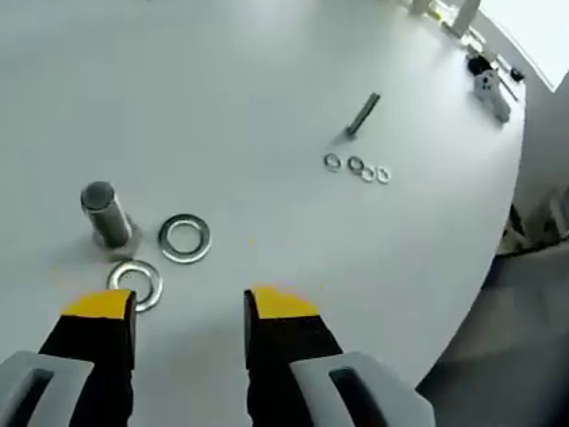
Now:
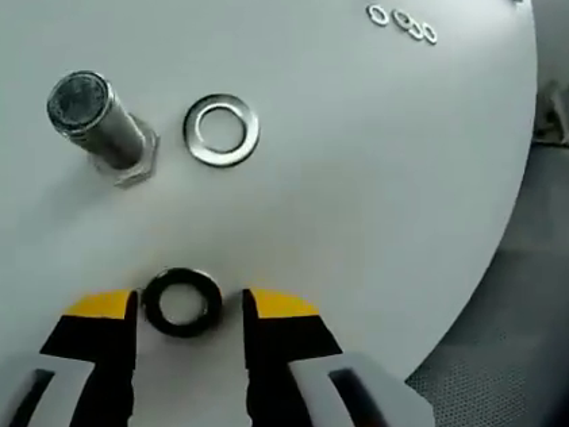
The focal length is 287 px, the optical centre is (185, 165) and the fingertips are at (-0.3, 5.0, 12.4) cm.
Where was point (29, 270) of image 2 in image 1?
[17, 298]
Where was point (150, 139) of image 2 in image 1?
[135, 234]
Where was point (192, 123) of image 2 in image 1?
[166, 230]
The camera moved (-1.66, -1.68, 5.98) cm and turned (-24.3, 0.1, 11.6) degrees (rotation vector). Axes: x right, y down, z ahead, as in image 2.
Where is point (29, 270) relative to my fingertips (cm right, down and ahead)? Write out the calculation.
In image 1: (17, 298)
Lens distortion: too large to triangulate
Depth ≈ 12.9 cm
Right of the camera ≈ -8.4 cm
Down from the camera ≈ 5.6 cm
Offset = (right, down, depth) − fingertips = (-8.4, 5.6, 12.9) − (-0.3, 5.0, 12.4) = (-8.1, 0.6, 0.5) cm
Is that point where the fingertips would close? no
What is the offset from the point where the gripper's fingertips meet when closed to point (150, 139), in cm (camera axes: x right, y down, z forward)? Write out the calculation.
In image 1: (135, 234)
Lens distortion: too large to triangulate
Depth ≈ 13.3 cm
Right of the camera = (x − centre x) × depth ÷ focal length = (150 − 185) × 13.3 ÷ 287 = -1.6 cm
Down from the camera = (y − centre y) × depth ÷ focal length = (139 − 165) × 13.3 ÷ 287 = -1.2 cm
Offset = (right, down, depth) − fingertips = (-1.6, -1.2, 13.3) − (-0.3, 5.0, 12.4) = (-1.3, -6.2, 0.9) cm
Is that point where the fingertips would close? no
